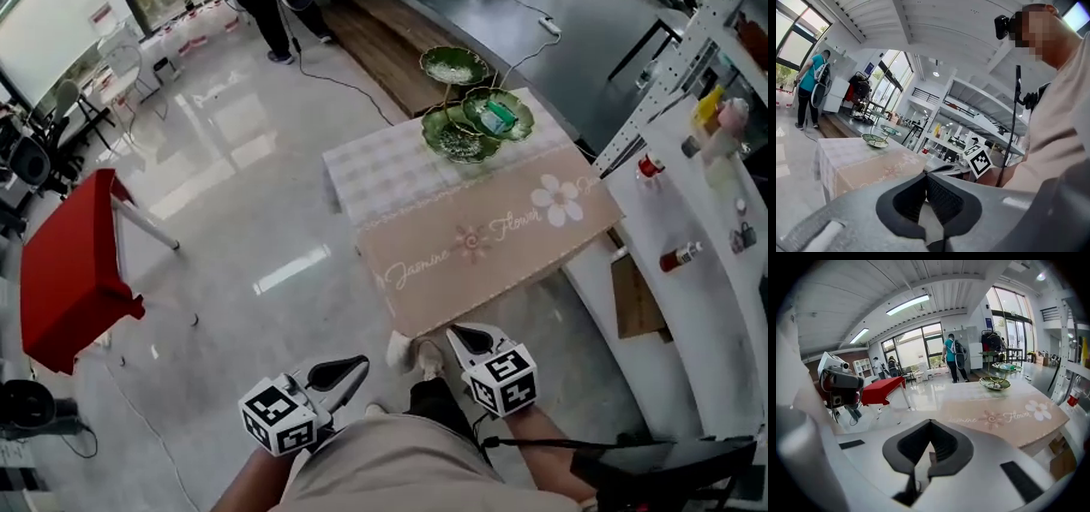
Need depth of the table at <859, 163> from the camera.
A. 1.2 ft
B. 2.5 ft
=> A.
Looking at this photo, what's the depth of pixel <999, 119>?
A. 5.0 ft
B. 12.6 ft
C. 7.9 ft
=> A.
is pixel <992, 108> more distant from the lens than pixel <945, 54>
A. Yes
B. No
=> B.
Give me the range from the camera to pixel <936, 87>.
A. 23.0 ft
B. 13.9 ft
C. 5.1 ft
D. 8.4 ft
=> A.
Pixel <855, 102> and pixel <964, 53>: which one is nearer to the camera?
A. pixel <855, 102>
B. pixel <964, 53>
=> B.
